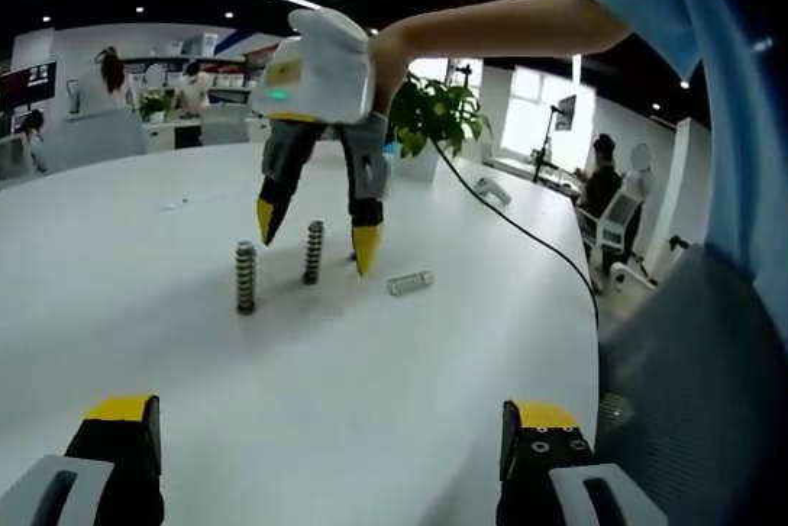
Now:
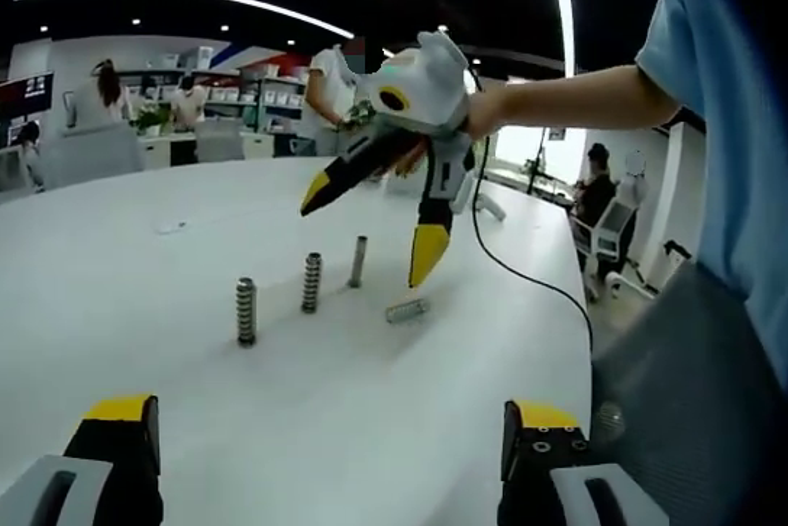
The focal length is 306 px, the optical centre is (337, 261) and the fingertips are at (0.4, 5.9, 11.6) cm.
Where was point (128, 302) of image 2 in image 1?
[128, 276]
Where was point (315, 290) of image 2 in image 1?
[317, 259]
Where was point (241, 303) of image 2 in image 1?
[240, 268]
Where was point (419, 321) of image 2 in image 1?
[423, 295]
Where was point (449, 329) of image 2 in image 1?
[454, 305]
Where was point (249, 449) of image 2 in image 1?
[248, 423]
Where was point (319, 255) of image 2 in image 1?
[321, 223]
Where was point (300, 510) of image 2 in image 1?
[299, 490]
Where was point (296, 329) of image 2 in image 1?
[297, 300]
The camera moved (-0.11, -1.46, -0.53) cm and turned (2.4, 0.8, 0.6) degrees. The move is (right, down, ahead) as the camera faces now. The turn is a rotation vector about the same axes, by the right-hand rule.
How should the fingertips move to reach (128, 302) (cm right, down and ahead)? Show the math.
In image 1: (128, 276)
Lens distortion: too large to triangulate
Estimated depth ≈ 25.6 cm
Right of the camera ≈ -21.2 cm
Down from the camera ≈ 4.1 cm
From the fingertips = (right, down, depth) - fingertips = (-21.2, 4.1, 25.6) - (0.4, 5.9, 11.6) = (-21.6, -1.8, 14.0) cm
Would closing now pinch that exact spot? no
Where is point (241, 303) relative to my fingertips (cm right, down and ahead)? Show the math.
In image 1: (240, 268)
Lens distortion: small
Without the rotation = (240, 268) rotated by (-2.4, -0.8, -0.6) degrees = (235, 282)
Disparity in y = 282 - 303 = -21 px
Pixels from centre = 282 - 261 = 21 px
Depth = (focal length · move down - pixels from centre · move ahead) / disparity = (306 · (-1.46) - 21 · (-0.53)) / (-21) = (-446.76 - (-11.13)) / (-21) = -435.63 / (-21) = 20.7 cm
Right of the camera ≈ -6.8 cm
Down from the camera ≈ 3.0 cm
From the fingertips = (right, down, depth) - fingertips = (-6.8, 3.0, 20.7) - (0.4, 5.9, 11.6) = (-7.2, -2.9, 9.1) cm
Would closing now pinch that exact spot? no
